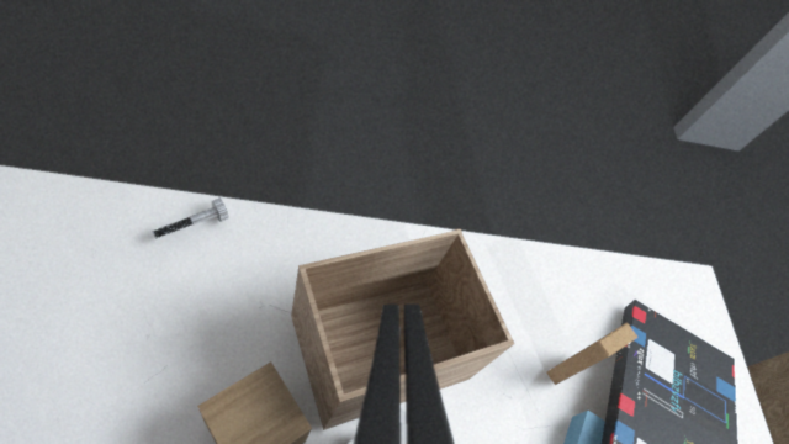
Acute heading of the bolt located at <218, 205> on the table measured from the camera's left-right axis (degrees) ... 34
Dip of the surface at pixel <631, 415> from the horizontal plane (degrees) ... 11
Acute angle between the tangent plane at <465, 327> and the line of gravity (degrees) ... 0
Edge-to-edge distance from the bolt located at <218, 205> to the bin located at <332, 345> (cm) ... 7.3
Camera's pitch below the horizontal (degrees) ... 56
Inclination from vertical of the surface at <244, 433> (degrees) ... 90
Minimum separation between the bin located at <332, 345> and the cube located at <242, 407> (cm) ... 1.1
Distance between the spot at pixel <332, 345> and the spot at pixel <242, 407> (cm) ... 7.0
